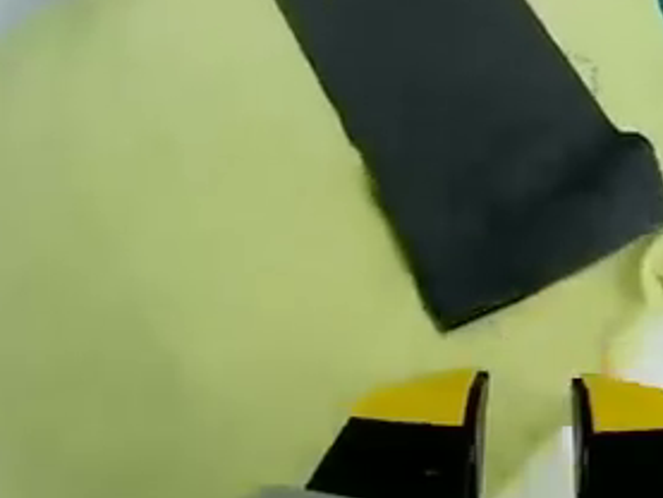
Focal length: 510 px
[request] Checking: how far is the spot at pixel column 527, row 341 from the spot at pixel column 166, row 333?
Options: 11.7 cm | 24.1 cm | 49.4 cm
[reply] 11.7 cm
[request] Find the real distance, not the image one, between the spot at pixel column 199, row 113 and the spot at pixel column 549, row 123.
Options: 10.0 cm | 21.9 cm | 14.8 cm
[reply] 14.8 cm
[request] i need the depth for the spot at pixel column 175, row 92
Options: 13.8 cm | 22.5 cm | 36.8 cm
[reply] 22.5 cm
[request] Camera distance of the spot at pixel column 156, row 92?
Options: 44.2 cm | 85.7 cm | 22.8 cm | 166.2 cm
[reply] 22.8 cm
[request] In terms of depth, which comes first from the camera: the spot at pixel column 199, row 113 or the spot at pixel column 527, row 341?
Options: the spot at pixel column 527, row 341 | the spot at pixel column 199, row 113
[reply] the spot at pixel column 527, row 341
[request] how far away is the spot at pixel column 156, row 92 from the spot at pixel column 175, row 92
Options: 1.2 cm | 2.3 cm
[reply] 1.2 cm
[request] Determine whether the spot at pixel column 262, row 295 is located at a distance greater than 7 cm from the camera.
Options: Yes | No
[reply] Yes
